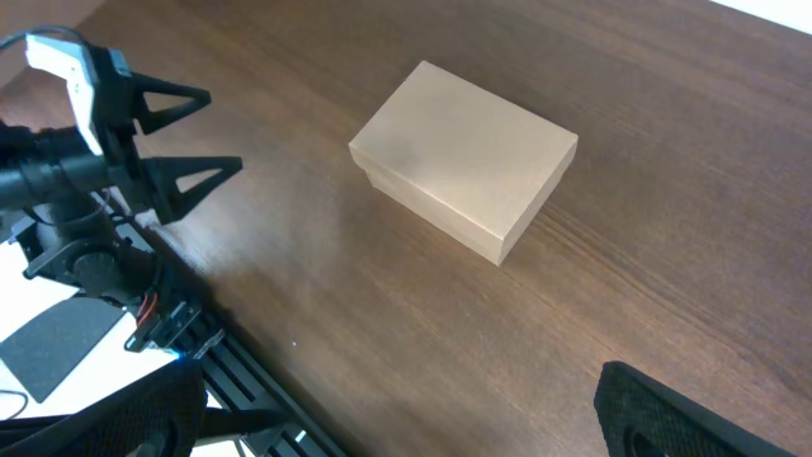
How far forward must the end effector still travel before its fingertips draw even with the box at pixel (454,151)?
Answer:
34.6 centimetres
Relative to my gripper, is the box on the left or the right?
Answer:
right
